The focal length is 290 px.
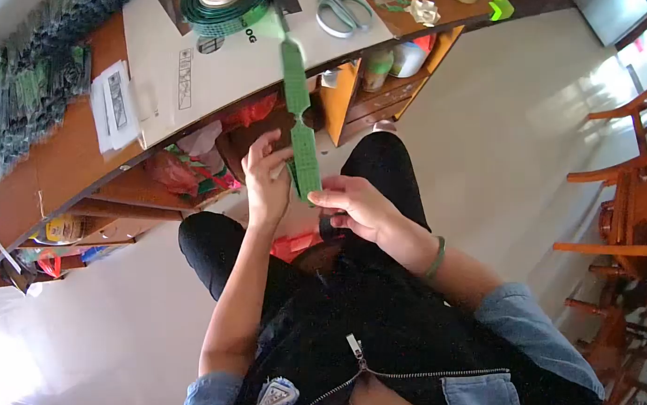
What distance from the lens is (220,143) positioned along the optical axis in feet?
2.651

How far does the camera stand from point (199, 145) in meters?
0.770

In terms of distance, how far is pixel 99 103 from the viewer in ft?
1.138

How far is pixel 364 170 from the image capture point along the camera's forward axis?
22.97 inches

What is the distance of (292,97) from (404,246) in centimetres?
24.2

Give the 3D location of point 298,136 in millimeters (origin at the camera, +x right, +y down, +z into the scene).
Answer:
(-33, -87, 370)

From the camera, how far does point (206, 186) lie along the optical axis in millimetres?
1002

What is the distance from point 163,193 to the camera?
84.8cm

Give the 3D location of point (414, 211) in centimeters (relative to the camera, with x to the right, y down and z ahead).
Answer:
(17.9, 2.0, 54.5)

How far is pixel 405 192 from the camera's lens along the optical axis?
0.541m

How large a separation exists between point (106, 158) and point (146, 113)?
0.097 metres

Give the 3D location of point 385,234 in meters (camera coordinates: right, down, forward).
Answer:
(0.077, 0.040, 0.350)

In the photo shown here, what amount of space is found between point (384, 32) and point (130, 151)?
0.415m

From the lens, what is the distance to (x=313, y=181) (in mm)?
385

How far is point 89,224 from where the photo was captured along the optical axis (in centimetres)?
64.2
